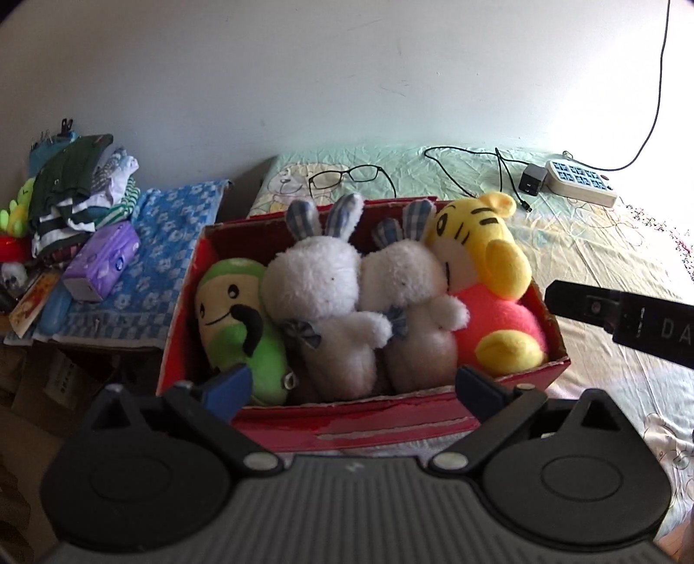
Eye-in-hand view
Input: Need to know how much deeper the spot at 198,33 is than the spot at 271,518. I need it in cm.
Output: 39.5
Input: Where along the depth axis is the spot at 139,125, counting from the camera (cm)?
Output: 57.7
Input: How far back from the lens is the spot at 278,396 (cm)?
Output: 22.2
